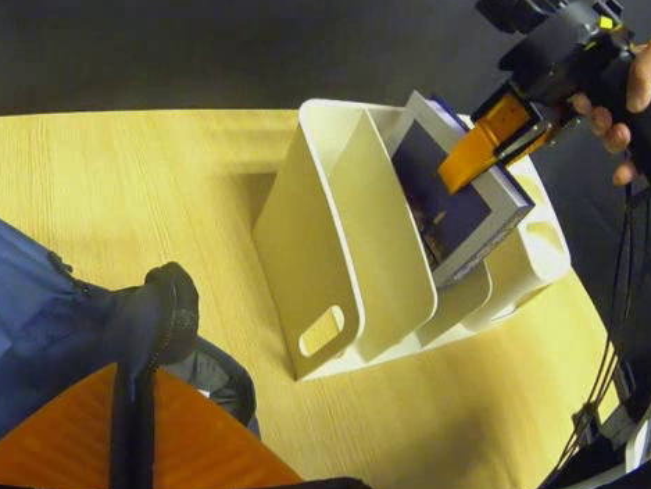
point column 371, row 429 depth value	17.4 inches
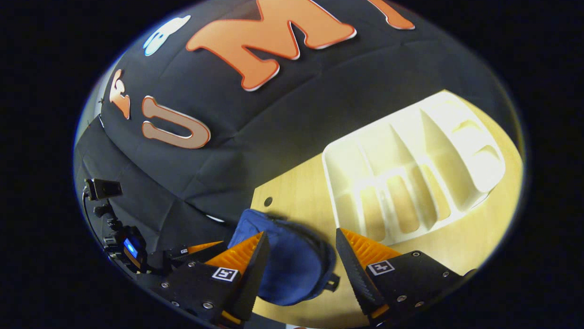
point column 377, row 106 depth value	17.8 inches
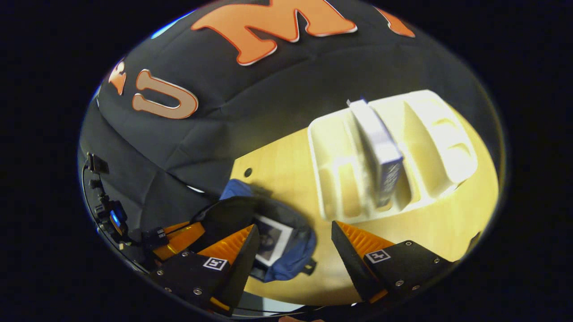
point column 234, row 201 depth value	10.4 inches
